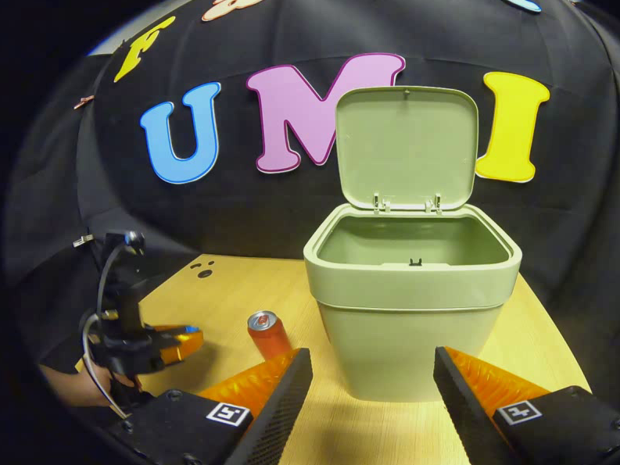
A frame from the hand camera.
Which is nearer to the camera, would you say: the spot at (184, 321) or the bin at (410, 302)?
The bin at (410, 302)

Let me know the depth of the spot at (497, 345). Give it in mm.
Approx. 334 millimetres

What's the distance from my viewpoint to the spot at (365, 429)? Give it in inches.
Approx. 9.9 inches

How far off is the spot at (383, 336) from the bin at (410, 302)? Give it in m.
Approx. 0.059 metres

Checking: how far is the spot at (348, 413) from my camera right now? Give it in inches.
Approx. 11.4 inches

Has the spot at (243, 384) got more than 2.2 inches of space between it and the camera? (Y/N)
Y

